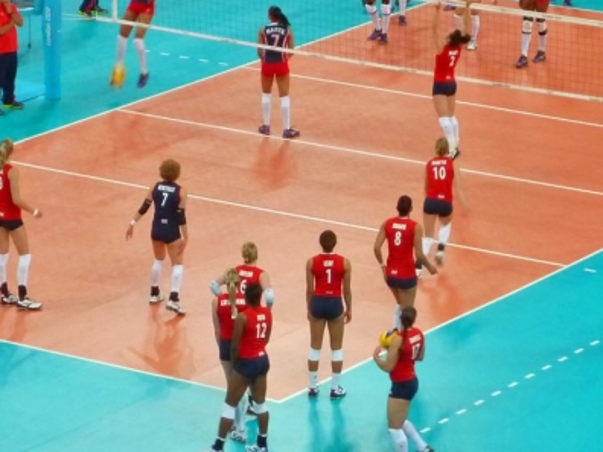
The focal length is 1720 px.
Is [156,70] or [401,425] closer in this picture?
[401,425]

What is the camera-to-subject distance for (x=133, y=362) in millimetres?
21303

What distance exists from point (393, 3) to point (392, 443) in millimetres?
19241

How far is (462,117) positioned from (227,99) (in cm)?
428

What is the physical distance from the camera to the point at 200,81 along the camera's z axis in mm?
32430

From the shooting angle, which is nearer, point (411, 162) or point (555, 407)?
point (555, 407)

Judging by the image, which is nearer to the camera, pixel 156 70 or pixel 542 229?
pixel 542 229

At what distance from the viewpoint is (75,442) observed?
1929 centimetres

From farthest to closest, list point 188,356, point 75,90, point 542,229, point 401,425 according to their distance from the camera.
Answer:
point 75,90 → point 542,229 → point 188,356 → point 401,425

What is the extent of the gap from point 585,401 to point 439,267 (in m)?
4.42

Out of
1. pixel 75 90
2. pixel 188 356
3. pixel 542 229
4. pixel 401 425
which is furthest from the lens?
pixel 75 90

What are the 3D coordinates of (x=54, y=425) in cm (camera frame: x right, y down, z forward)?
(-282, 227, 1969)

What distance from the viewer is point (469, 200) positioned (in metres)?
26.7

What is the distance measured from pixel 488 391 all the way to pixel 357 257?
4.40 meters

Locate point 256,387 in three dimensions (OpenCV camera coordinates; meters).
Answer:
(-0.48, 1.73, 18.51)

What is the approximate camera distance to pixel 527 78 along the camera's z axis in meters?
32.2

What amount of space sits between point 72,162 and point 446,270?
7.19m

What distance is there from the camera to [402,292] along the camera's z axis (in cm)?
2130

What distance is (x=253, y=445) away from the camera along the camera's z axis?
19.1 meters

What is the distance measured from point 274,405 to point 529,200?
26.0 feet

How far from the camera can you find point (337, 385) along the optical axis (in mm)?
20394

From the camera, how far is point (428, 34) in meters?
35.2

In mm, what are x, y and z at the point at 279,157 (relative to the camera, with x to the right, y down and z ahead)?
(-365, -1133, 28502)
